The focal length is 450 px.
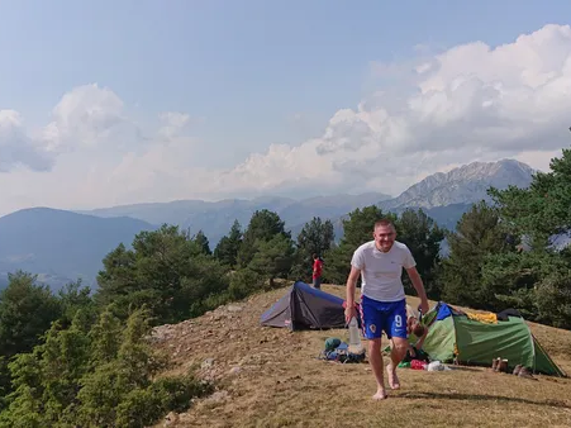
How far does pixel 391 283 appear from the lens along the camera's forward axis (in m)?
6.01

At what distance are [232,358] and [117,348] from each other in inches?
127

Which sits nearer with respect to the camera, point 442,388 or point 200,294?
point 442,388

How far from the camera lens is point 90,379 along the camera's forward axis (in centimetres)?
860

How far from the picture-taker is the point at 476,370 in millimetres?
10350

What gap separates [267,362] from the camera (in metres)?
11.0

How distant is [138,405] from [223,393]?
1651 mm

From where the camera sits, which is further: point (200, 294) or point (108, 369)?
point (200, 294)

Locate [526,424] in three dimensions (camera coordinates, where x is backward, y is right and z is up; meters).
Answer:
(-5.74, 2.98, -2.63)

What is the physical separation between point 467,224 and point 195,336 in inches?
1231

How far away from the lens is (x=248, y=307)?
24.3 meters

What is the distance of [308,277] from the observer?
49.5 meters

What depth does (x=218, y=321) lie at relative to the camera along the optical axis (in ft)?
67.7

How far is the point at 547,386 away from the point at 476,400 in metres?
3.01

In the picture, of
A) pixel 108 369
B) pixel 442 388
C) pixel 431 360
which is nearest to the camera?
pixel 442 388

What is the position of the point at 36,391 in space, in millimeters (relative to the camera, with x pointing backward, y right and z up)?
(-10245, -5913, -4219)

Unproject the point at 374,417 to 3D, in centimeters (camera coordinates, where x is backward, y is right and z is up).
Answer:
(-608, 118, -274)

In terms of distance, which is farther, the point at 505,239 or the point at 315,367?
the point at 505,239

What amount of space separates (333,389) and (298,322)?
8.73 m

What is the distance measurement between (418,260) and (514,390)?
1612 inches

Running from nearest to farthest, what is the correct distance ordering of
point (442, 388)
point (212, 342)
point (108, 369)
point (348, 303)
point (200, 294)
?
point (348, 303), point (442, 388), point (108, 369), point (212, 342), point (200, 294)

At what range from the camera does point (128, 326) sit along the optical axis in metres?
10.1

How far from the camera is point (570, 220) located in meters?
15.6
